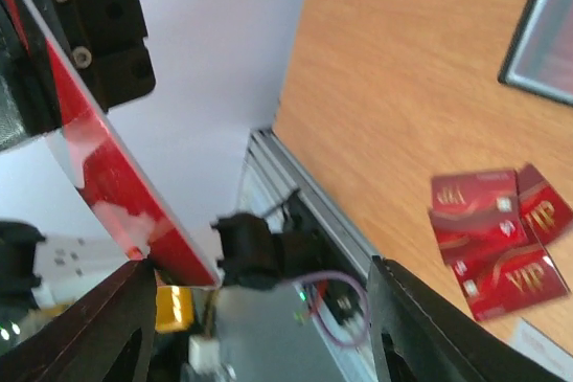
**Question:** Tell me how much farther the gripper must advance to line up with the red vip card @ (547, 212). No need to be exact. Use a full sentence.
**Answer:** The forward distance from the fingertips along the approach axis to the red vip card @ (547, 212) is 16 cm.

**Question:** Is the red vip card @ (547, 212) leftward or rightward of the gripper? Use a full sentence.
**Answer:** To line up with the red vip card @ (547, 212), the gripper must shift right.

